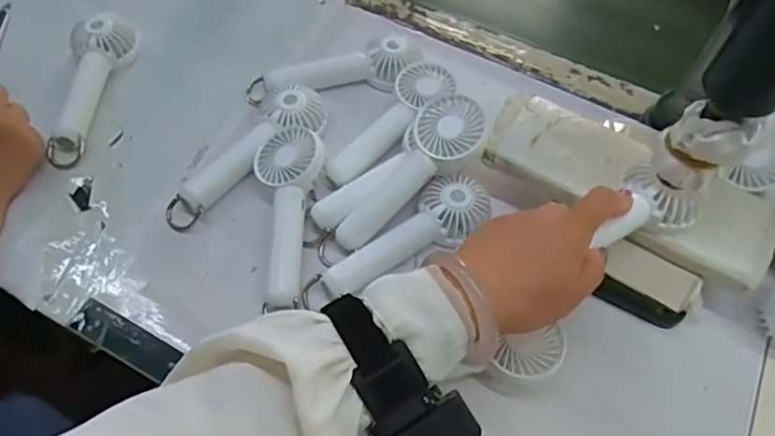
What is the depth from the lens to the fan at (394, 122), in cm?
50.9
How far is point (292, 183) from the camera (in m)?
0.43
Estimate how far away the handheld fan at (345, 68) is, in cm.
54.0
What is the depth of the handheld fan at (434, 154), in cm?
46.2
